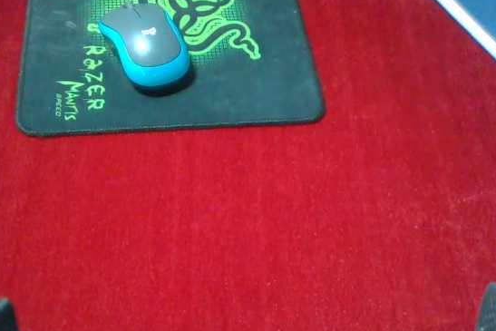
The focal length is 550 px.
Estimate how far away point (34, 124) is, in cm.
42.7
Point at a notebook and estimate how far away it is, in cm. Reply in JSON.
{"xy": [480, 7], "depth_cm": 49.3}
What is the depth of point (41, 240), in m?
0.377
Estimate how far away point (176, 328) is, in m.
0.350
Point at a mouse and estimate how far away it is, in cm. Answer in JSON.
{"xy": [146, 44], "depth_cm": 43.0}
